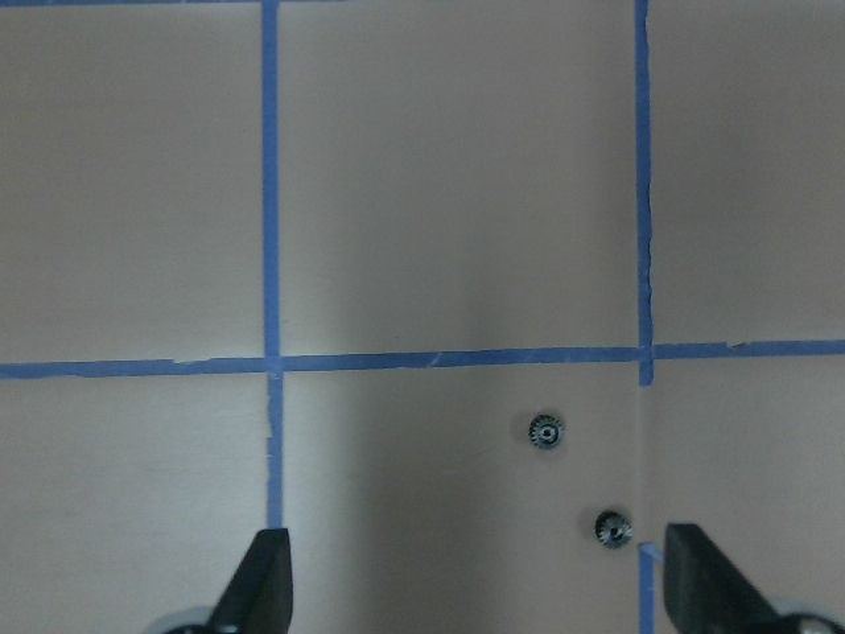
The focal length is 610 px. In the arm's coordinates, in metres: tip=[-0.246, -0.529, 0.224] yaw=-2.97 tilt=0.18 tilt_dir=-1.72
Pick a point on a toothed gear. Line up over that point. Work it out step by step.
Toothed gear: pixel (547, 429)
Going straight down, the gripper lands at: (428, 428)
Offset right in the image ≈ 0.077 m
Offset up in the image ≈ -0.002 m
Image right, in the arm's axes = (cos(yaw), sin(yaw)) = (cos(-2.97), sin(-2.97)) = (-0.985, -0.171)
Image up, in the arm's axes = (-sin(yaw), cos(yaw)) = (0.171, -0.985)
Move = offset right × image right + offset up × image up = 0.077 × (-0.985, -0.171) + (-0.002) × (0.171, -0.985) = (-0.076, -0.011) m
Goal = tip + move = (-0.246, -0.529) + (-0.076, -0.011) = (-0.322, -0.540) m
Length of the move = √((-0.076)² + (-0.011)²) = 0.077 m
Lined up already (within 0.02 m)? 0.077 ≥ 0.02, so no
